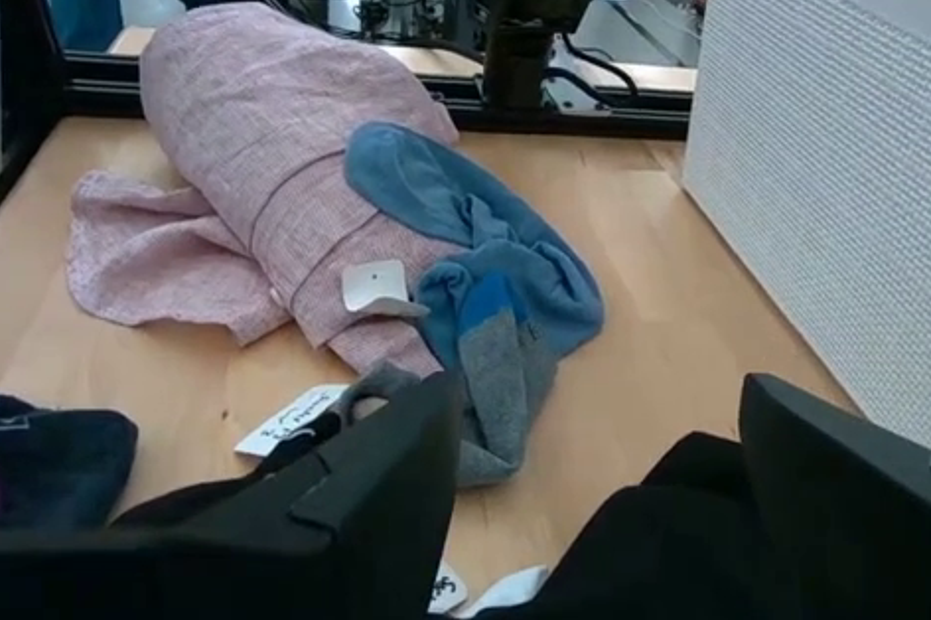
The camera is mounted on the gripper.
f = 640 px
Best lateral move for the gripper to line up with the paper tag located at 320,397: left.
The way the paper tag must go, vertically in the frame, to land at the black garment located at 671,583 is down.
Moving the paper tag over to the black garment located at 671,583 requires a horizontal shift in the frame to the right.
